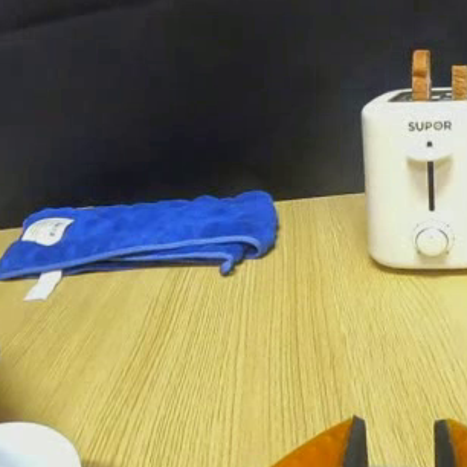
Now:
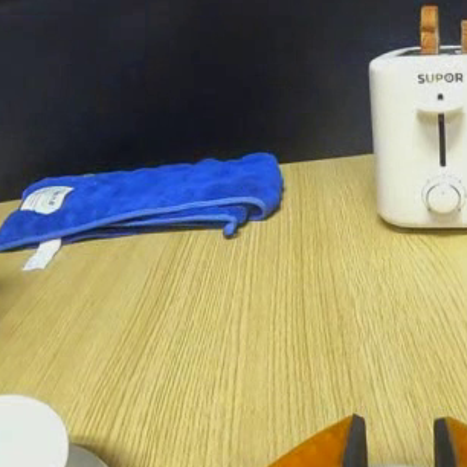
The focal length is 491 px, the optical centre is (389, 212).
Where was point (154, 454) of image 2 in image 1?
out of view
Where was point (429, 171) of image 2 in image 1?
[418, 215]
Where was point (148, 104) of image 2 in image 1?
[147, 139]
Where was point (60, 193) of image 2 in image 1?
[60, 224]
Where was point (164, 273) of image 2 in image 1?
[163, 308]
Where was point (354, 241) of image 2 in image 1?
[347, 281]
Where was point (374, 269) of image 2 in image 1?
[365, 308]
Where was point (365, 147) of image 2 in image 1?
[358, 189]
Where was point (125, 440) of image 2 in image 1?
[129, 466]
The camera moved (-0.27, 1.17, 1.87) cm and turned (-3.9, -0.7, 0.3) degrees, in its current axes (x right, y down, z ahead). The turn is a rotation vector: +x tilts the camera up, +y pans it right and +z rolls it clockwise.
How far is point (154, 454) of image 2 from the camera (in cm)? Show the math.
Same point in image 1: out of view, so can't triangulate
Estimated depth ≈ 20.1 cm
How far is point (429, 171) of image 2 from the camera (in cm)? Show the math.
Same point in image 1: (418, 215)
Lens distortion: too large to triangulate
Estimated depth ≈ 44.4 cm
